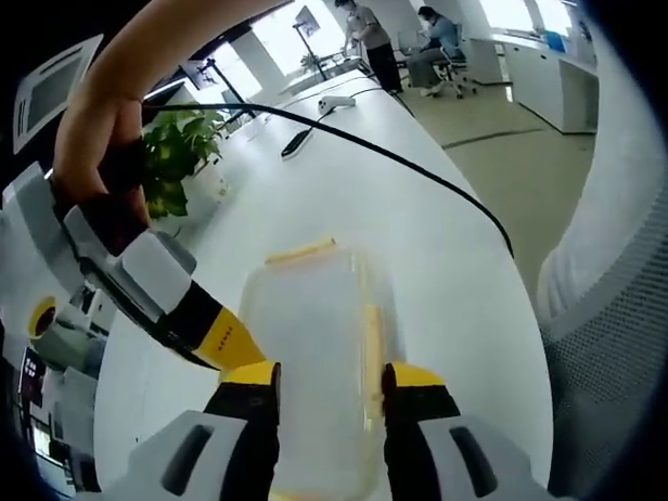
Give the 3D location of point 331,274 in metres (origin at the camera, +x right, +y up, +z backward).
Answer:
(-0.003, -0.026, -0.245)

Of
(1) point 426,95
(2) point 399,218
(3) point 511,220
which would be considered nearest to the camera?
(2) point 399,218

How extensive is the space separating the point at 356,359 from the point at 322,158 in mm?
377

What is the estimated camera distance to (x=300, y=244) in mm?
300

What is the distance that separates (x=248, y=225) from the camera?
15.77 inches

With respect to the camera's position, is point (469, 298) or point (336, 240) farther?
point (336, 240)

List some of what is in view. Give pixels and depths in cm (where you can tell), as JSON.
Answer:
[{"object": "clear plastic container", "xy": [316, 336]}, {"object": "white table", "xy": [435, 271], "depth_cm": 19.6}, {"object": "potted plant", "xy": [180, 152], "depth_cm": 40.1}, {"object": "black cable", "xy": [425, 171]}]

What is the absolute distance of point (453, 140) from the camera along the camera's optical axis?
5.198 feet

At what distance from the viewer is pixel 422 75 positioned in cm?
214.1

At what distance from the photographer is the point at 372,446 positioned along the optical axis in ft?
0.40

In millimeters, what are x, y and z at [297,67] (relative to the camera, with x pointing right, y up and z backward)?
(-701, 3588, -3403)

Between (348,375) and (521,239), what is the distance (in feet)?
4.00

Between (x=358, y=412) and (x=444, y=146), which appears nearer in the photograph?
(x=358, y=412)

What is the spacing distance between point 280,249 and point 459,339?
0.809ft

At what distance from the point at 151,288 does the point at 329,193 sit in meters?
0.30

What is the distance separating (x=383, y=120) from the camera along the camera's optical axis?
0.44 metres

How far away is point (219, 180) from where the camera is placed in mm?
494

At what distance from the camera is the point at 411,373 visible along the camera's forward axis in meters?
0.09
